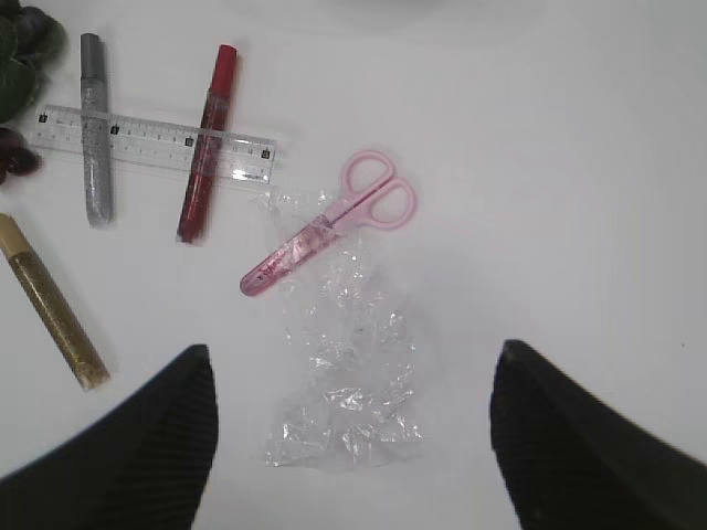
### Checking: how far is point <208, 391> from my camera right now? (Unit: cm) A rough figure will do.
11 cm

### How far away does point <232, 193> sit from the point where this was shot? (Unit: cm) A rough figure will do.
35 cm

### Am I right that point <55, 172> is closer to the camera than point <349, 504>, or not? Yes or no?
no

### How far from the camera would you say point <504, 321> is? (Unit: cm) A rough figure will do.
32 cm

